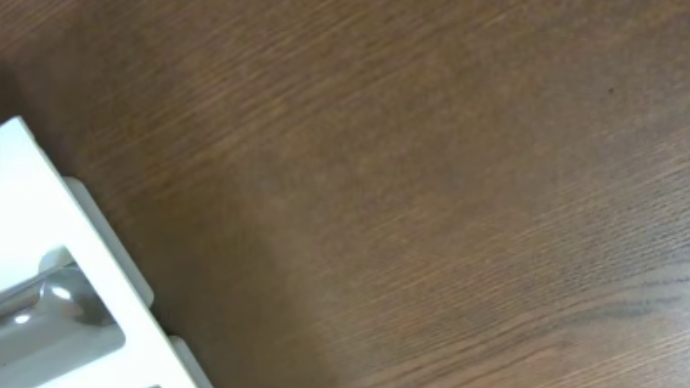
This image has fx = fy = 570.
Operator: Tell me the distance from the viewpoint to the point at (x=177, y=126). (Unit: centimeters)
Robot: 32.8 cm
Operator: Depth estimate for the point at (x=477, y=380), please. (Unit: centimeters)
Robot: 31.2 cm
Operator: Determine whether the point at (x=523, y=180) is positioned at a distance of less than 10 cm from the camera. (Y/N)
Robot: N
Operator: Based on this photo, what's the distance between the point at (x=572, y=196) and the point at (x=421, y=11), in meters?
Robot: 0.119 m
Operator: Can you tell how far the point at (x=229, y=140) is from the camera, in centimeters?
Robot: 32.1 cm
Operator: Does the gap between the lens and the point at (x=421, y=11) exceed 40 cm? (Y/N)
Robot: N
